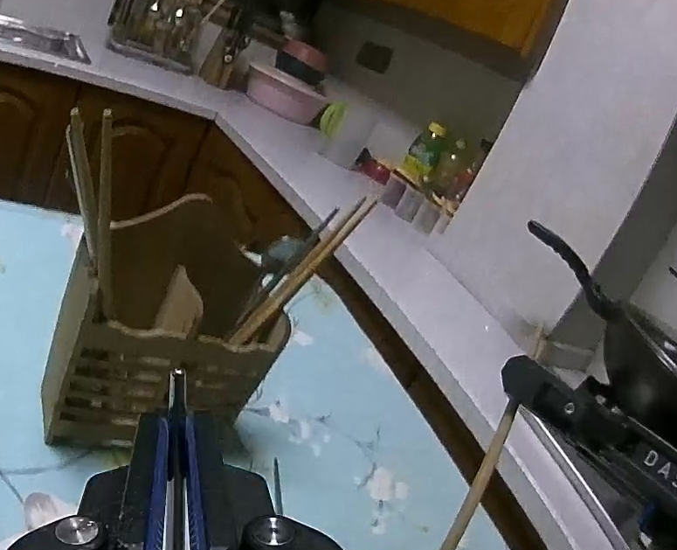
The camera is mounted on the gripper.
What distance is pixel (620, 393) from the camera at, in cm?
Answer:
74.7 centimetres
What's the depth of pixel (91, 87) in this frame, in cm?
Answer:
115.8 centimetres
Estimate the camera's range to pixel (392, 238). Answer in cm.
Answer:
110.2 centimetres
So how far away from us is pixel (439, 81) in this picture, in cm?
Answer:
155.0 centimetres
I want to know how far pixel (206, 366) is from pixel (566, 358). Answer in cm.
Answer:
85.0 centimetres
